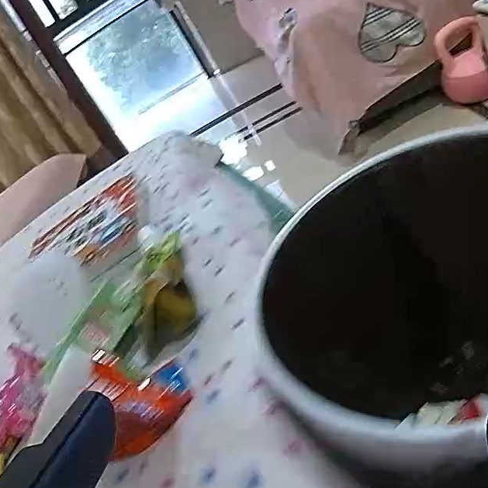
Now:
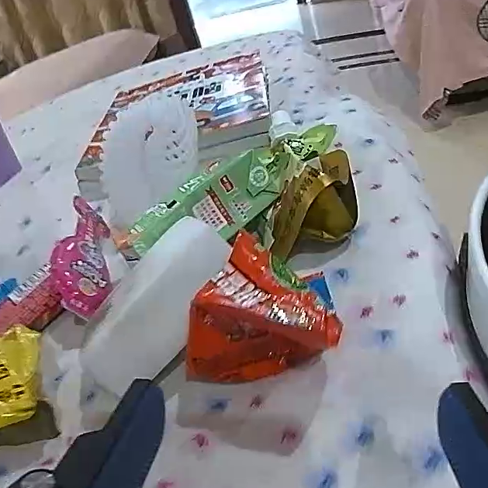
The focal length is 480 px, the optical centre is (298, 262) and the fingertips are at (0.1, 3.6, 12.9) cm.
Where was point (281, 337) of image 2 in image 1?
[134, 422]
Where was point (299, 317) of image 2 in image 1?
[141, 404]
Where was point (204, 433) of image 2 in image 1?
out of view
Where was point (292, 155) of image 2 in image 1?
[145, 269]
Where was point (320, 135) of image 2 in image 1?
[172, 241]
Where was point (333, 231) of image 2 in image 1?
[181, 322]
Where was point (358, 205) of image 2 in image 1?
[196, 294]
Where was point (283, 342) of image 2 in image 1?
[139, 424]
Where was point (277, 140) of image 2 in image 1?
[146, 254]
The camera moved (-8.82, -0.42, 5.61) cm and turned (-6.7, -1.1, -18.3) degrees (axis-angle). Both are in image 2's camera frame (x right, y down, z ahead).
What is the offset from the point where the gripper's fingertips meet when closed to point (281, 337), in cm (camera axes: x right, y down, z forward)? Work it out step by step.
Same point in image 1: (134, 422)
Lens distortion: too large to triangulate
Depth ~ 18.3 cm
Right of the camera = (x - centre x) * depth / focal length = (281 - 298) * 18.3 / 480 = -0.6 cm
Down from the camera = (y - centre y) * depth / focal length = (337 - 262) * 18.3 / 480 = 2.9 cm
From the fingertips = (right, down, depth) - fingertips = (-0.6, 2.9, 18.3) - (0.1, 3.6, 12.9) = (-0.7, -0.7, 5.4) cm
If I closed now, would that point be between the fingertips? no
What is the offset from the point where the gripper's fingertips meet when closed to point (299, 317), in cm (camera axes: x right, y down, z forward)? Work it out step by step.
Same point in image 1: (141, 404)
Lens distortion: too large to triangulate
Depth ~ 17.4 cm
Right of the camera = (x - centre x) * depth / focal length = (299 - 298) * 17.4 / 480 = 0.0 cm
Down from the camera = (y - centre y) * depth / focal length = (317 - 262) * 17.4 / 480 = 2.0 cm
From the fingertips = (right, down, depth) - fingertips = (0.0, 2.0, 17.4) - (0.1, 3.6, 12.9) = (-0.1, -1.6, 4.5) cm
If I closed now, would that point be between the fingertips? no
